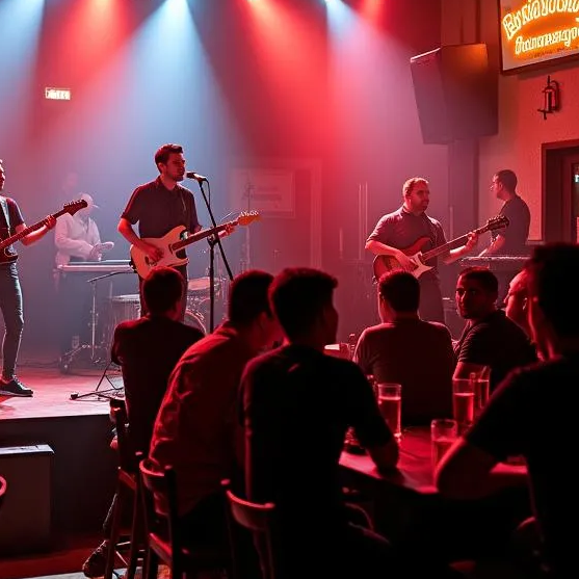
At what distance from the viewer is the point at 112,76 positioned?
37.0 feet

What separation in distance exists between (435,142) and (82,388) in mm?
4407

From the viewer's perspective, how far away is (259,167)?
1167 cm

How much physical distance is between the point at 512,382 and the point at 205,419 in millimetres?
1438

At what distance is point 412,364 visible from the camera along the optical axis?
3.85m

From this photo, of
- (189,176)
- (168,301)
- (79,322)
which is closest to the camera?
(168,301)

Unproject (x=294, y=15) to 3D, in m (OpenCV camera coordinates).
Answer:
(0.06, -3.24, 11.55)

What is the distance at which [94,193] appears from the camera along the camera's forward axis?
36.9 feet

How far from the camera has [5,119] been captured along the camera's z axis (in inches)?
429

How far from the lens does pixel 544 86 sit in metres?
8.70

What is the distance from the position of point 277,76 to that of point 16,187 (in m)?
3.36

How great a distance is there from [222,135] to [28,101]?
7.54 ft

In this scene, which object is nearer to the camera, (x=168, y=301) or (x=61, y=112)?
(x=168, y=301)

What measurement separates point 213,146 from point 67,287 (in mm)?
2485

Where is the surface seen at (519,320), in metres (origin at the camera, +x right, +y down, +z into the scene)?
(1.02, 0.14, 4.41)

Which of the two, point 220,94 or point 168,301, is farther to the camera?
point 220,94

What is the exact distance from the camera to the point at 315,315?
2.77 m

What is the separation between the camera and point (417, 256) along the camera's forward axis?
7.44 m

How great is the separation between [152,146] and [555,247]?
31.3 ft

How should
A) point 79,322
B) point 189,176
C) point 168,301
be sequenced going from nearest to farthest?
1. point 168,301
2. point 189,176
3. point 79,322

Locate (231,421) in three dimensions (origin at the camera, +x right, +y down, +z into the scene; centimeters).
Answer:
(-20, 46, 337)

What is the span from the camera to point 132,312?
9184mm

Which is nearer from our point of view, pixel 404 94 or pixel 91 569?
pixel 91 569
